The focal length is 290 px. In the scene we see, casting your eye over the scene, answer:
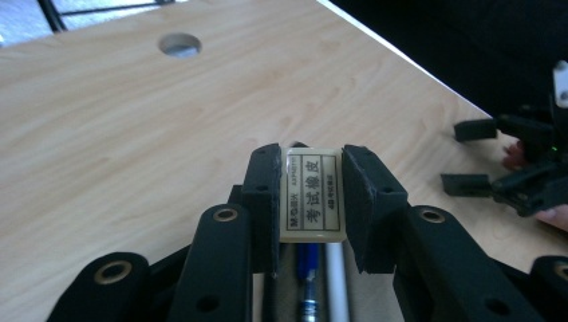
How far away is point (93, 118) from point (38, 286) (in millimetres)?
148

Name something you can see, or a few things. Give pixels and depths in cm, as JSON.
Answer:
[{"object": "blue pen", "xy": [307, 278], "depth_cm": 21.5}, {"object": "white pen", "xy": [336, 282], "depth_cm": 21.8}, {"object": "cream eraser", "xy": [311, 195], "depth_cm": 10.6}]

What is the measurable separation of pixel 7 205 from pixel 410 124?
1.258 ft

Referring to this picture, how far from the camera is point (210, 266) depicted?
5.7 cm

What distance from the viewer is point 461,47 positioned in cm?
102.0

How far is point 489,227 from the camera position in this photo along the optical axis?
275 millimetres

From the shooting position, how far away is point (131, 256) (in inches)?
2.40

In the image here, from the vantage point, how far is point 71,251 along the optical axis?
0.203m

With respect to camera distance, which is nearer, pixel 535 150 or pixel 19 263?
pixel 19 263

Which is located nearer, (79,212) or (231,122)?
(79,212)

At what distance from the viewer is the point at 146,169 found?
249mm

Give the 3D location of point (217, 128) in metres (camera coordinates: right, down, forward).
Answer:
(-0.066, -0.033, 0.288)

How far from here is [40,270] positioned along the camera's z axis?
194mm

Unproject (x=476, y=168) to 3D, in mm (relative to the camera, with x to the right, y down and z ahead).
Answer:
(212, 8, 319)

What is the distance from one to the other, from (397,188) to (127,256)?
6.7cm

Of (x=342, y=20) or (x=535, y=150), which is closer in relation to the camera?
(x=535, y=150)

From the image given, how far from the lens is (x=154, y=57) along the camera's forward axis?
0.332 meters

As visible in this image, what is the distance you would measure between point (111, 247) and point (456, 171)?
13.00 inches
